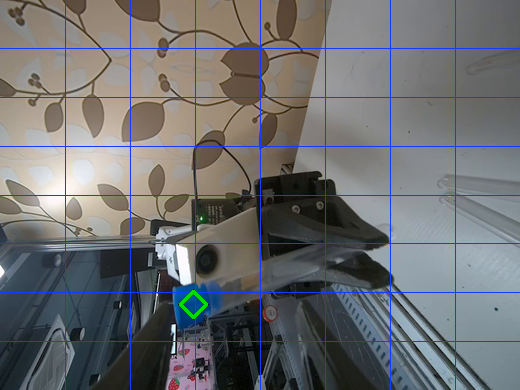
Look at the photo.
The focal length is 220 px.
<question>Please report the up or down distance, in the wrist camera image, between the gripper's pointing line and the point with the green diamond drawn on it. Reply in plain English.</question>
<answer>Offset is 0.004 m up.</answer>
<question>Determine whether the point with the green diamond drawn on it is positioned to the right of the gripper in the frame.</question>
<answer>No</answer>
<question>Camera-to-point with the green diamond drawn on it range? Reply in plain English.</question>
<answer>Roughly 0.095 m.</answer>
